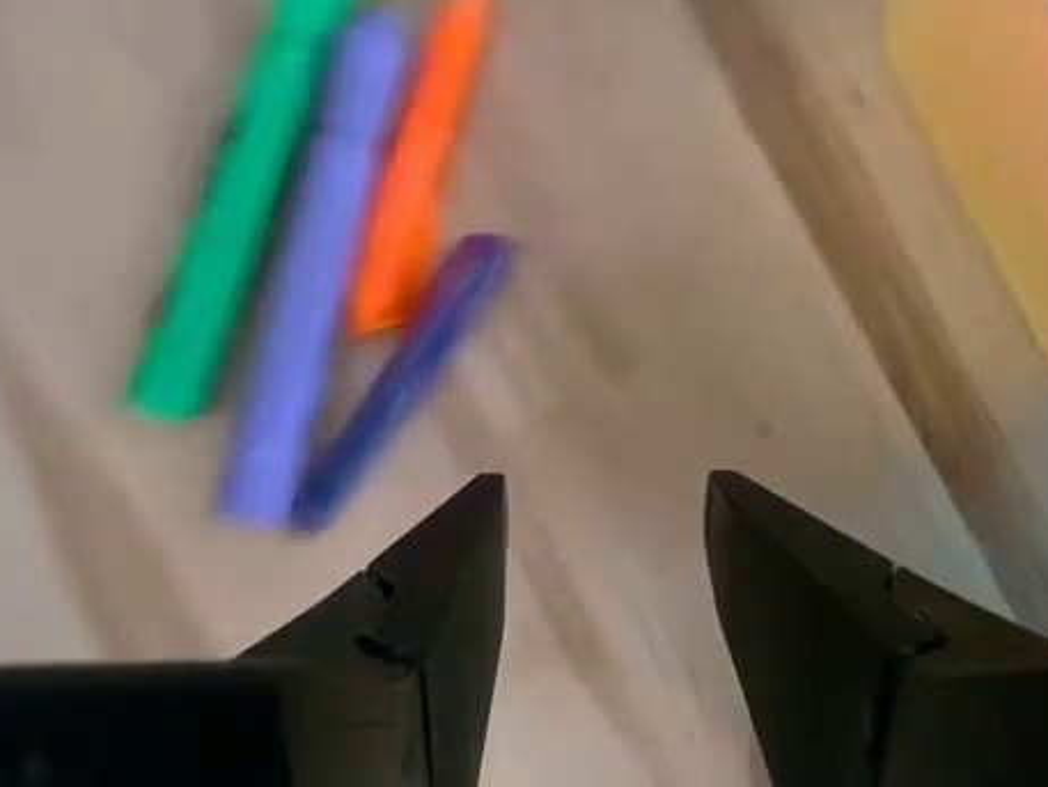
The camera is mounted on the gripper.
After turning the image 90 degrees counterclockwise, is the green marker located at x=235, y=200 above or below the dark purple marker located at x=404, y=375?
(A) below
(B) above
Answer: A
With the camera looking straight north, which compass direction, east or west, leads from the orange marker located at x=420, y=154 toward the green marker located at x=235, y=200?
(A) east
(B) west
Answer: B
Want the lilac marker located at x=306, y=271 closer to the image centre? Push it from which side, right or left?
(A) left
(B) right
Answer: A
